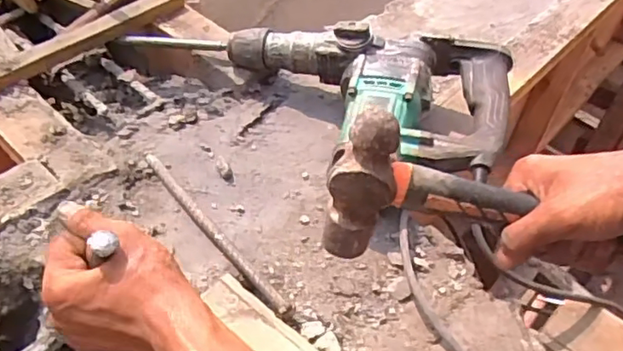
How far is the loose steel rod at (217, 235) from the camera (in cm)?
62.9
